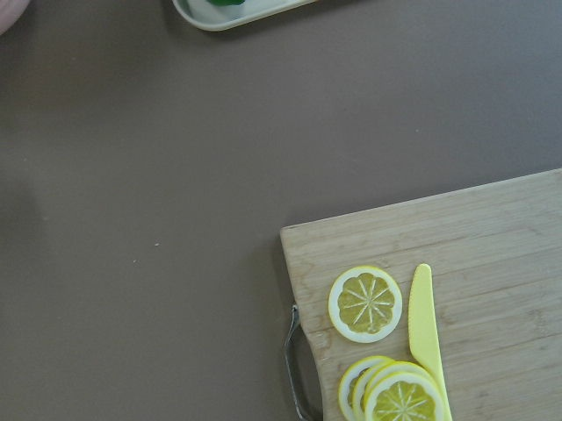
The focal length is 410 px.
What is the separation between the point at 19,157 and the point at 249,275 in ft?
0.692

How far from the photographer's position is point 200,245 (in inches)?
13.13

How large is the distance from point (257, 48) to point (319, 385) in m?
0.287

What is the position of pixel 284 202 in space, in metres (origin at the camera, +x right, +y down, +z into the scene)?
(0.003, -0.009, 0.341)

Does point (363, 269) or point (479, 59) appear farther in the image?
point (479, 59)

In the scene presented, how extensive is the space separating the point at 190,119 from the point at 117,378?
0.216 m

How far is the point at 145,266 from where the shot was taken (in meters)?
0.329

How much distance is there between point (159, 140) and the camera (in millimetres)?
340

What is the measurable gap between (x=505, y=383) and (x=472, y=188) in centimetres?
15.6

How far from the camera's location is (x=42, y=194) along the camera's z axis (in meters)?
0.330

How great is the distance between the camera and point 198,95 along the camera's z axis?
0.347m

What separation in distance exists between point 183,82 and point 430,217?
235 millimetres

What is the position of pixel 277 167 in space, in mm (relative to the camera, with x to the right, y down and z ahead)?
(-4, -39, 344)

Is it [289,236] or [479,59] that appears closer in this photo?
[289,236]

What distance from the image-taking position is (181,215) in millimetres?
335

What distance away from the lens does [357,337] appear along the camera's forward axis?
31.1 centimetres

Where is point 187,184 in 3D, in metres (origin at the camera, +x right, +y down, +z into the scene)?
(-0.078, -0.023, 0.338)

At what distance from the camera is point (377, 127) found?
1.159ft

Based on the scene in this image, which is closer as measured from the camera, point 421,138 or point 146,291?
point 146,291

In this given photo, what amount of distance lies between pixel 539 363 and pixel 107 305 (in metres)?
0.346

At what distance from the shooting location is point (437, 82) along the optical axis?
1.186ft
